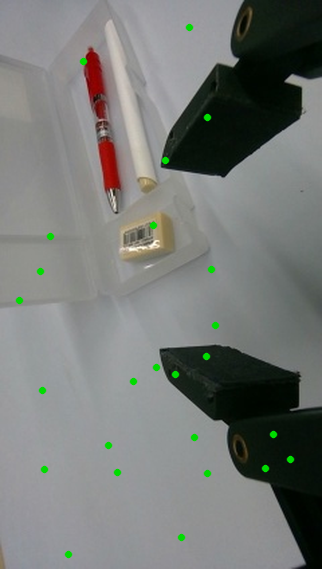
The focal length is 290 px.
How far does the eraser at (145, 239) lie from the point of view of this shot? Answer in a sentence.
The distance between the lens and the eraser at (145, 239) is 173 millimetres.
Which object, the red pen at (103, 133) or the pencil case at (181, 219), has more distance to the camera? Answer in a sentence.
Comparing the pencil case at (181, 219) and the red pen at (103, 133), the more distant object is the red pen.
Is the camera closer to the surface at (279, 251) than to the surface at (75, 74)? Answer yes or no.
Yes
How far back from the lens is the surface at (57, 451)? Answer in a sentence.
In camera coordinates, the surface at (57, 451) has a depth of 223 millimetres.
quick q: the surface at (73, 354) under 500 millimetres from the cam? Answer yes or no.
Yes
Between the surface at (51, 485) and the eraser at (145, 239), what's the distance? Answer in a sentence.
The distance from the surface at (51, 485) to the eraser at (145, 239) is 203 millimetres.
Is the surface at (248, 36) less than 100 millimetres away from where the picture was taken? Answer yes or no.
Yes
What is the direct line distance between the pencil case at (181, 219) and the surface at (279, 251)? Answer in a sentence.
The pencil case at (181, 219) and the surface at (279, 251) sit about 53 millimetres from each other.
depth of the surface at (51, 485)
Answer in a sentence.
The surface at (51, 485) lies at roughly 223 millimetres from the camera.
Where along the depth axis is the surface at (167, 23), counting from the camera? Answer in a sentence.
Along the camera's viewing axis, the surface at (167, 23) is 202 millimetres out.
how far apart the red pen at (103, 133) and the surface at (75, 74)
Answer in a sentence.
Measured in 3D, the distance from the red pen at (103, 133) to the surface at (75, 74) is 95 millimetres.
